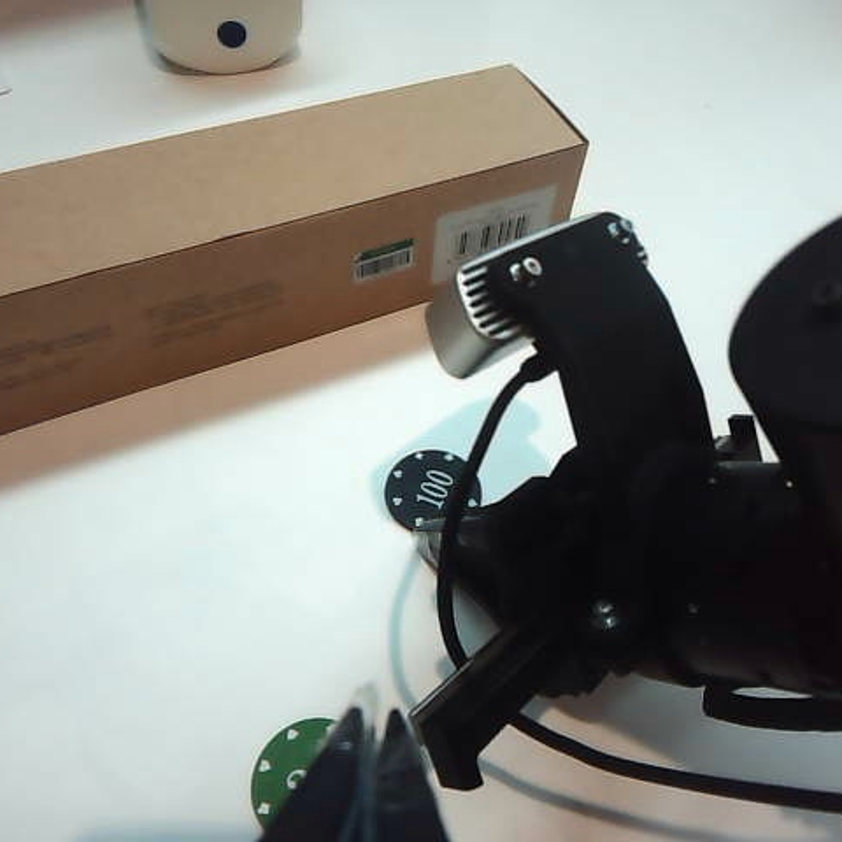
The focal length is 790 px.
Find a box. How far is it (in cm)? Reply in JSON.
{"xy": [49, 290], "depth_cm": 27.3}
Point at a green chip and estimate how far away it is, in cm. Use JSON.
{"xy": [283, 763], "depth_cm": 25.3}
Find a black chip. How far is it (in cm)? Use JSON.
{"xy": [420, 483], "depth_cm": 31.6}
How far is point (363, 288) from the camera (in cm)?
34.5
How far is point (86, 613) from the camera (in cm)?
27.6
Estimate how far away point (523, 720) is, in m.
0.264
